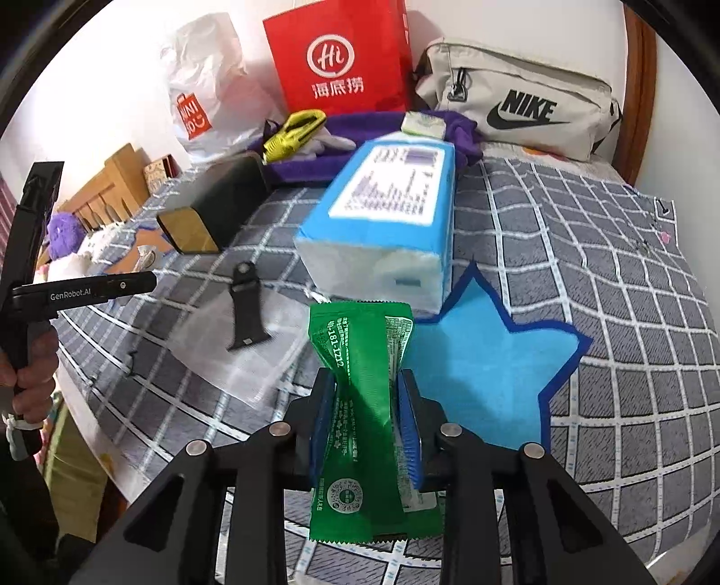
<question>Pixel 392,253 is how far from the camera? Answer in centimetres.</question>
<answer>14.8</answer>
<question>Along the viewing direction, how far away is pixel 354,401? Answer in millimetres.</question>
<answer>97</answer>
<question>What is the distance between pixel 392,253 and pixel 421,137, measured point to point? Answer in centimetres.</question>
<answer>23.5</answer>
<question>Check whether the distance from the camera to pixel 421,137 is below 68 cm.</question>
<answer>Yes</answer>
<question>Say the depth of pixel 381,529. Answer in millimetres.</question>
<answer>68</answer>
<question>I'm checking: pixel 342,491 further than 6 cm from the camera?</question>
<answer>Yes</answer>
